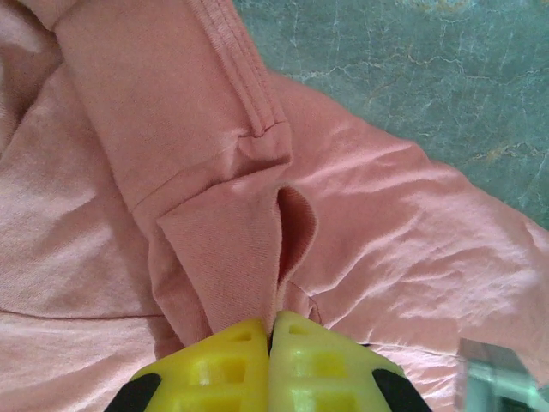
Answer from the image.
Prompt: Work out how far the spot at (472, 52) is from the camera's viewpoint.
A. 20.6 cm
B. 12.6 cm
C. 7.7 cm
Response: A. 20.6 cm

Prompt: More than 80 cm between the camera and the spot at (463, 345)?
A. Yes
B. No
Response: B. No

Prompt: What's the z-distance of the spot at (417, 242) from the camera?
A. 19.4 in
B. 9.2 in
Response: B. 9.2 in

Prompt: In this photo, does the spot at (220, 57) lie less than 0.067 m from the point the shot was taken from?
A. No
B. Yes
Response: A. No

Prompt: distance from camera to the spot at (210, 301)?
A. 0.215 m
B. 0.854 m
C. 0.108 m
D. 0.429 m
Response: C. 0.108 m

